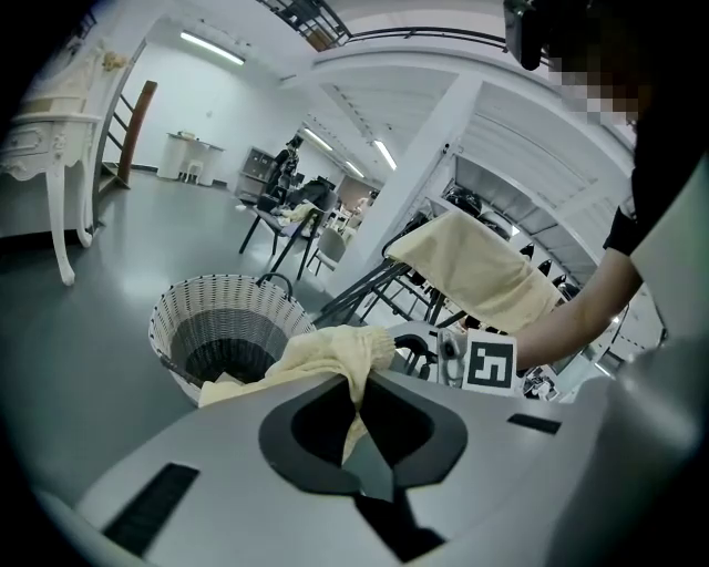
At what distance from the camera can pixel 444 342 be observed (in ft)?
0.67

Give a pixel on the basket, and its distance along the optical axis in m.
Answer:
[221,322], 0.512 m

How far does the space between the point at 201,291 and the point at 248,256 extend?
42.35 inches

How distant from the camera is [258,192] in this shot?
11.059 feet

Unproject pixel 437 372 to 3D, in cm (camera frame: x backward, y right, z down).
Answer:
(-19.9, 11.3, 11.6)

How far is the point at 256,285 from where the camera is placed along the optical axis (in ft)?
1.70

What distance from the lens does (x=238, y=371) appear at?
586 millimetres

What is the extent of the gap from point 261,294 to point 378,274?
0.41 m

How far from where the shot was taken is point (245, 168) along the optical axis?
279.1 centimetres

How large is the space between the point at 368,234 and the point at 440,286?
0.91 m

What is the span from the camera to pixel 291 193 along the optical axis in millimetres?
1257

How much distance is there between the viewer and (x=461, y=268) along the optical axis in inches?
17.42

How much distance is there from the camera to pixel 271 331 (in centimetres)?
58.4

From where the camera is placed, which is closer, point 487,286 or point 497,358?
point 497,358

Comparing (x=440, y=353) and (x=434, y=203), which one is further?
(x=434, y=203)

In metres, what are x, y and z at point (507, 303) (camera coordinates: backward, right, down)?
(-0.381, 0.444, 0.050)

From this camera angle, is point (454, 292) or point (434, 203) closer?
point (454, 292)

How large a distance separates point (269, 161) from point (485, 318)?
4598 mm

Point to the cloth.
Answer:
(322,356)
